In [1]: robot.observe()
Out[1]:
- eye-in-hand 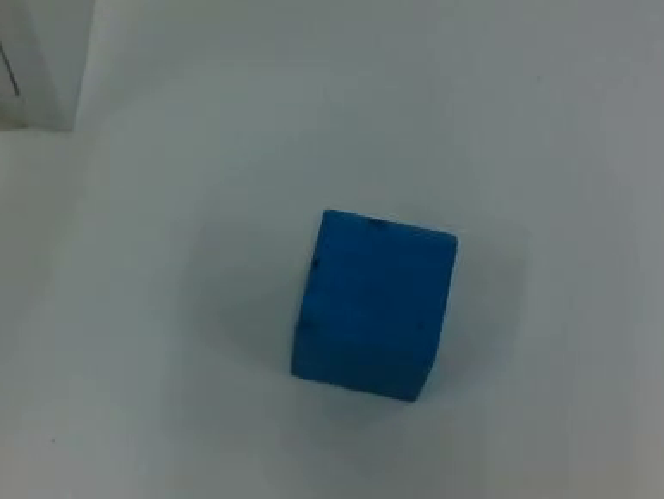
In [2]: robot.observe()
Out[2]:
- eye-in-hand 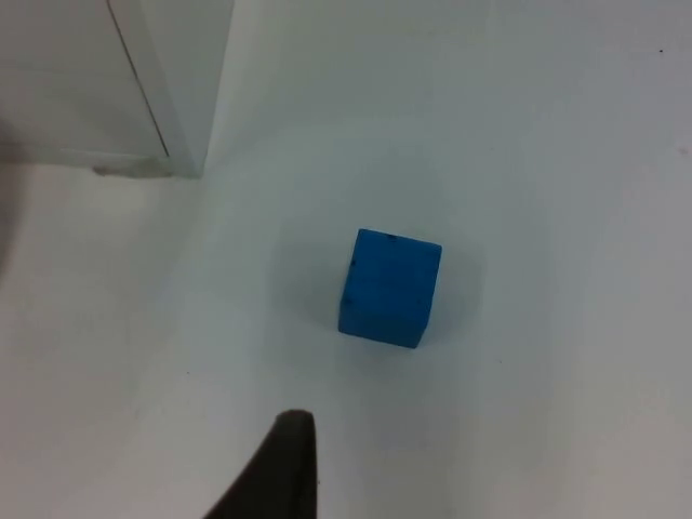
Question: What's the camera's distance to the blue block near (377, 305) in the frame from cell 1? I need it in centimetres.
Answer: 36.6

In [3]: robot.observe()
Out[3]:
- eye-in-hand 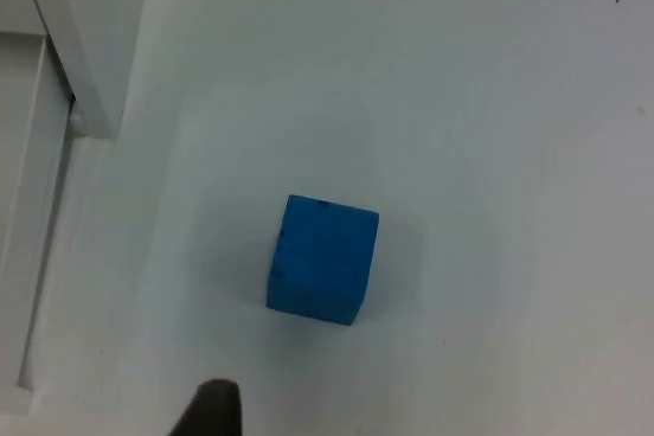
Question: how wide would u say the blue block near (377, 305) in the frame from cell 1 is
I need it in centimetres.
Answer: 5.0

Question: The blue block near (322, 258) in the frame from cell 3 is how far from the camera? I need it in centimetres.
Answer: 37.1

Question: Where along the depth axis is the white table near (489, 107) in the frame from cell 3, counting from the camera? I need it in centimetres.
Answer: 47.9

